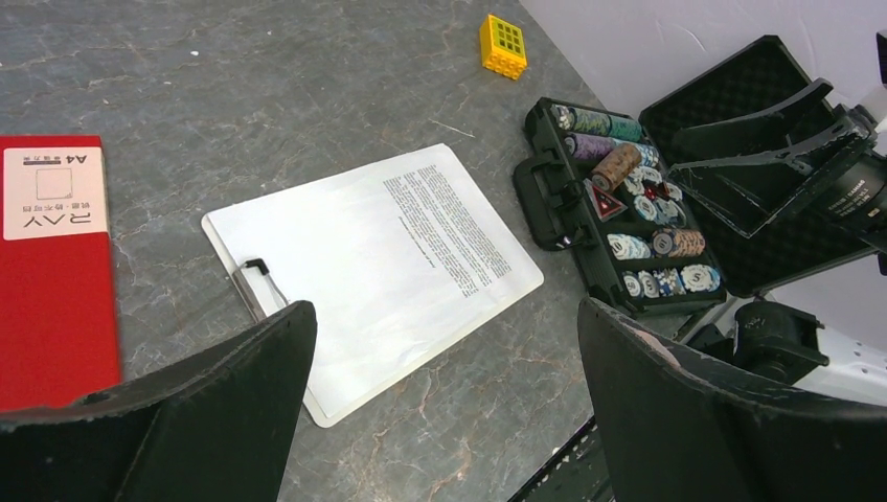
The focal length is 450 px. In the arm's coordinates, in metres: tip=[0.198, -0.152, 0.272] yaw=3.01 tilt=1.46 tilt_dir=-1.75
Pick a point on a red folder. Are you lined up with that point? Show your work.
Red folder: pixel (60, 361)
Going straight down, the gripper lands at: (309, 441)
Offset right in the image ≈ -0.170 m
Offset up in the image ≈ 0.035 m
Image right, in the arm's axes = (cos(yaw), sin(yaw)) = (cos(3.01), sin(3.01)) = (-0.991, 0.131)
Image up, in the arm's axes = (-sin(yaw), cos(yaw)) = (-0.131, -0.991)
Move = offset right × image right + offset up × image up = -0.170 × (-0.991, 0.131) + 0.035 × (-0.131, -0.991) = (0.164, -0.057) m
Target = tip + move = (0.198, -0.152) + (0.164, -0.057) = (0.362, -0.209) m
Distance to move = √(0.164² + (-0.057)²) = 0.174 m
Lined up (within 0.02 m)? 0.174 ≥ 0.02, so no
